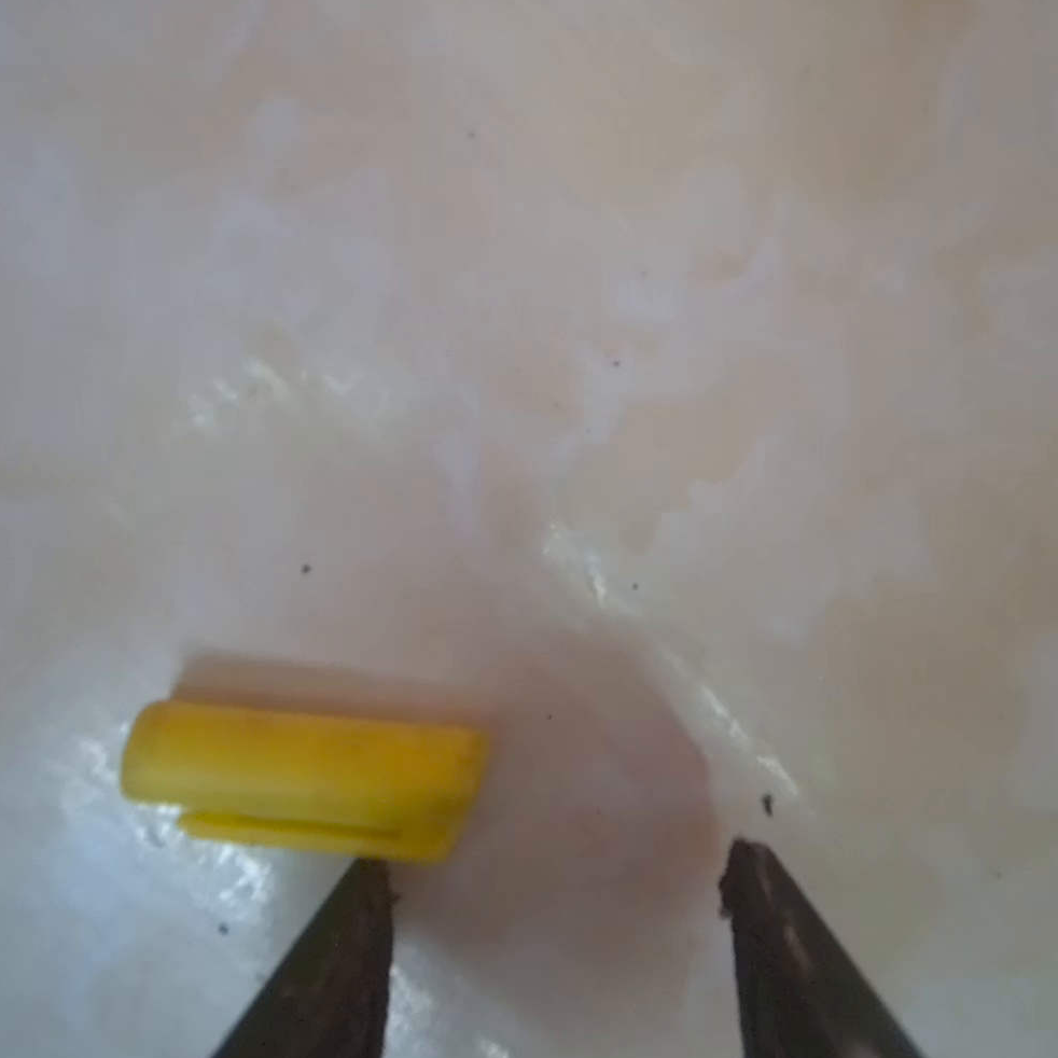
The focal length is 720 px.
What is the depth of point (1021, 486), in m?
0.106
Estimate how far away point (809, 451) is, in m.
0.101
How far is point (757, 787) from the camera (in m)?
0.104
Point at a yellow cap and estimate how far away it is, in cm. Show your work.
Position in the image: (337, 784)
Endpoints: (122, 765), (474, 797)
Apparent size = √((474 - 122)² + (797 - 765)²) = 353 px
Real size ≈ 4.3 cm
Distance from the camera = focal length × real size / apparent size = 720 × 4.3 / 353 = 8.8 cm
